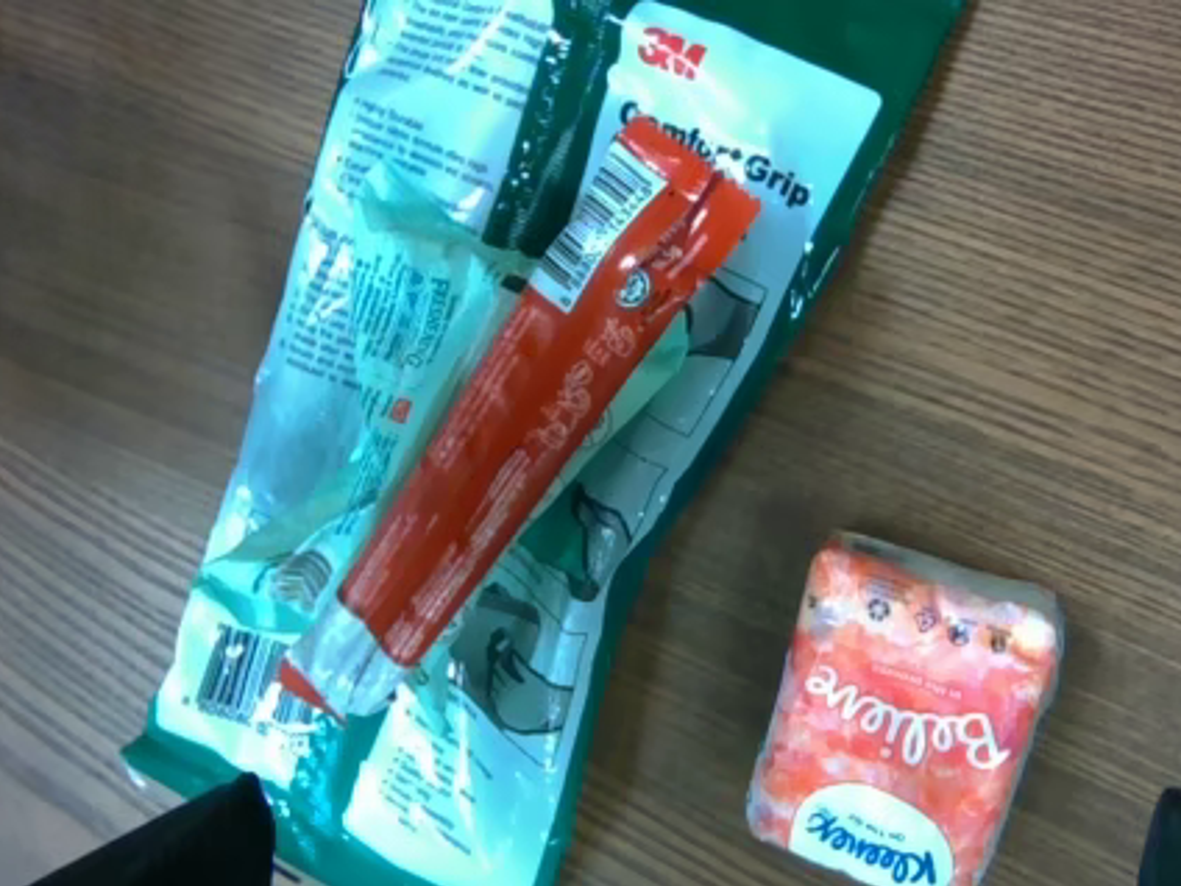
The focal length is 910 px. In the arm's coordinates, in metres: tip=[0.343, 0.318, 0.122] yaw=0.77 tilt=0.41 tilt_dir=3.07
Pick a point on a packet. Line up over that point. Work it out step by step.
Packet: at (923, 658)
Where the gripper would land: (844, 603)
Gap right in the image ≈ 0.016 m
Gap up in the image ≈ -0.010 m
Image right, in the arm's axes = (cos(yaw), sin(yaw)) = (cos(0.77), sin(0.77)) = (0.718, 0.696)
Image up, in the arm's axes = (-sin(yaw), cos(yaw)) = (-0.696, 0.718)
Move = gap right * image right + gap up * image up = 0.016 * (0.718, 0.696) + (-0.010) * (-0.696, 0.718) = (0.018, 0.004) m
Target = tip + move = (0.343, 0.318) + (0.018, 0.004) = (0.361, 0.322) m
Distance to move = sqrt(0.018^2 + 0.004^2) = 0.018 m
Already lined up (within 0.02 m)? 0.018 < 0.02, so yes
